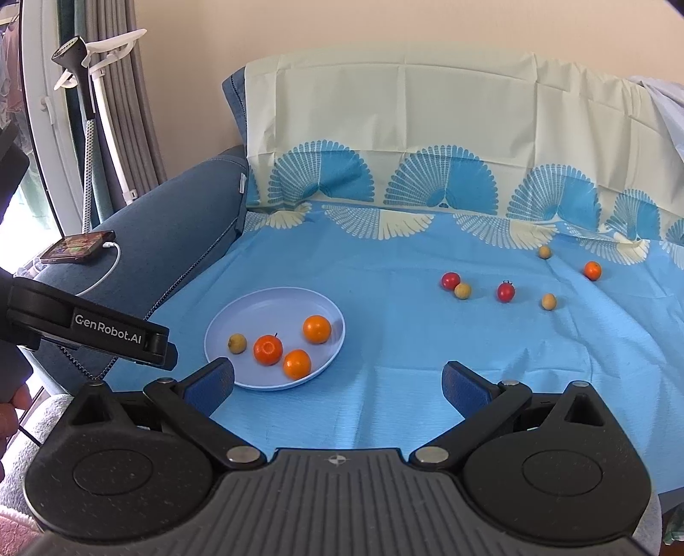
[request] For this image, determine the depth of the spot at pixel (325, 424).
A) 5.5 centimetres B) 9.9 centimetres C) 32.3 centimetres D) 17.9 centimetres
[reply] C) 32.3 centimetres
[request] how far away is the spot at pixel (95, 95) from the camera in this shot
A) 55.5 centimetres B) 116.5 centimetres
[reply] A) 55.5 centimetres
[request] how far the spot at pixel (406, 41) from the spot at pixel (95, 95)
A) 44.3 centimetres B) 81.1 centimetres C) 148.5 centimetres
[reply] B) 81.1 centimetres
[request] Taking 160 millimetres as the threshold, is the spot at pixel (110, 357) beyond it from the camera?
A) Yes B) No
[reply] A) Yes
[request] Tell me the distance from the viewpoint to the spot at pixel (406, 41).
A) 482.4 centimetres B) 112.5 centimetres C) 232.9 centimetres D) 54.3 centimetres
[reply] D) 54.3 centimetres
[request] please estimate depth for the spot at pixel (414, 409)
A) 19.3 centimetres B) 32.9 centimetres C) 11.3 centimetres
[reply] B) 32.9 centimetres
